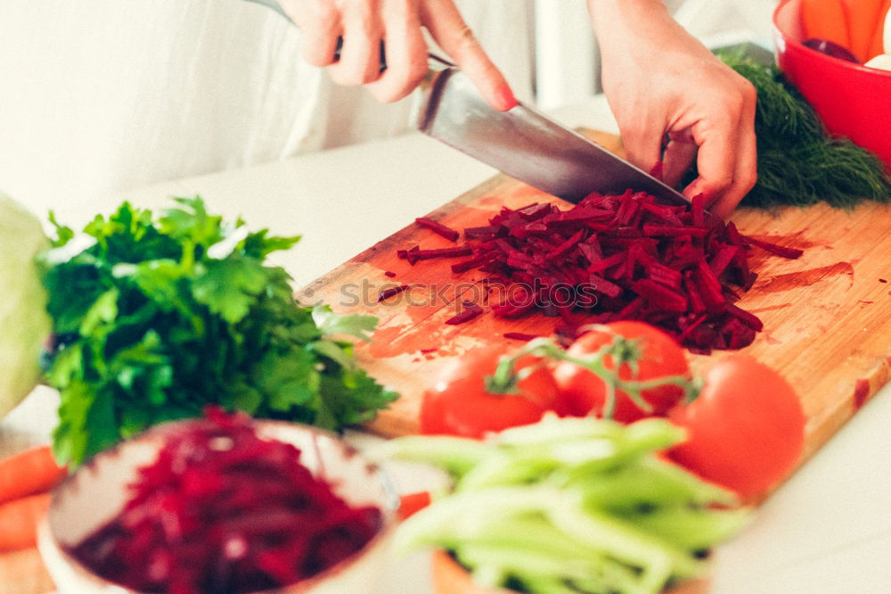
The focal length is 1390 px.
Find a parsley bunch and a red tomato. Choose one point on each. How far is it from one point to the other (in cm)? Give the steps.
Parsley bunch: pixel (190, 330), depth: about 65.2 cm
Red tomato: pixel (741, 426), depth: about 62.9 cm
Difference in the image plane: about 25.8 cm
Depth difference = 65.2 - 62.9 = 2.3 cm
Distance = sqrt(difference in the image plane^2 + depth difference^2) = sqrt(25.8^2 + 2.3^2) = 25.9 cm
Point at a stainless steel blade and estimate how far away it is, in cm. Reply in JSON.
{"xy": [527, 143], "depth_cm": 92.9}
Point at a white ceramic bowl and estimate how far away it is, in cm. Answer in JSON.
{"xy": [136, 452], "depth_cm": 57.8}
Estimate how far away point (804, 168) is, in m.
1.00
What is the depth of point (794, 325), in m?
0.83
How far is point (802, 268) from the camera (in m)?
0.90
